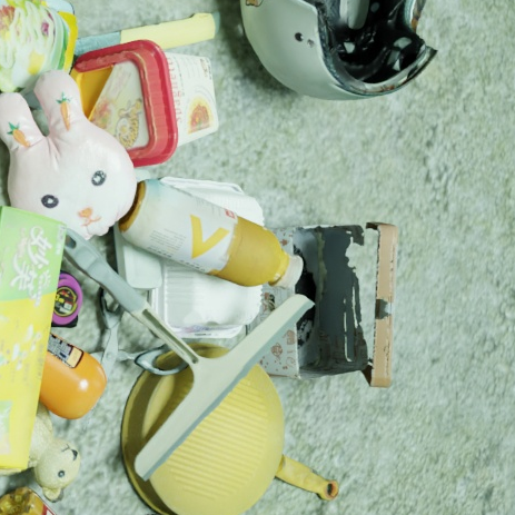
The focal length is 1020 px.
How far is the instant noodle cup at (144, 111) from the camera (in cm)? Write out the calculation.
Edge pixels: (80, 103), (216, 103)
Real span across the view ≈ 13.4 cm
Span in the image = 216 - 80 = 136 px
Depth = focal length * real span / span in the image = 1020 * 13.4 / 136 = 100.5 cm
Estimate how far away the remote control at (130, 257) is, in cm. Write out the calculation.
Edge pixels: (136, 169), (150, 290)
Real span across the view ≈ 12.5 cm
Span in the image = sqrt((150 - 136)^2 + (290 - 169)^2) = 122 px
Depth = focal length * real span / span in the image = 1020 * 12.5 / 122 = 104.5 cm
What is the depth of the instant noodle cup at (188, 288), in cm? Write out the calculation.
Edge pixels: (207, 180), (207, 339)
Real span across the view ≈ 17.2 cm
Span in the image = 339 - 180 = 159 px
Depth = focal length * real span / span in the image = 1020 * 17.2 / 159 = 110.3 cm
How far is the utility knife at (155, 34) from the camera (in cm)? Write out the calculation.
Edge pixels: (75, 53), (218, 24)
Real span across the view ≈ 15.1 cm
Span in the image = sqrt((218 - 75)^2 + (53 - 24)^2) = 146 px
Depth = focal length * real span / span in the image = 1020 * 15.1 / 146 = 105.5 cm
